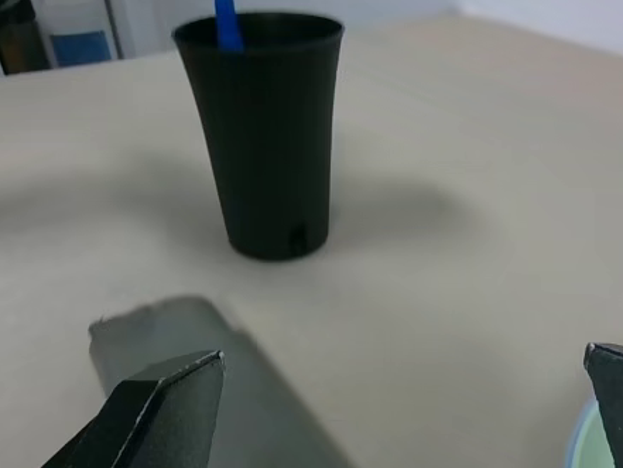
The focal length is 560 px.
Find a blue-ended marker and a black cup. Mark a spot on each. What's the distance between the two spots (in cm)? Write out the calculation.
Blue-ended marker: pixel (226, 17), depth ~ 27.2 cm
Black cup: pixel (277, 222), depth ~ 28.4 cm
Offset in the image plane ~ 10.2 cm
Depth offset = 28.4 - 27.2 = 1.2 cm
Straight-line distance = sqrt(offset in the image plane**2 + depth offset**2) = sqrt(10.2**2 + 1.2**2) = 10.3 cm
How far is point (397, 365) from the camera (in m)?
0.239
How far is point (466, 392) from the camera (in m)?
0.227
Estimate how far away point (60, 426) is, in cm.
21.7
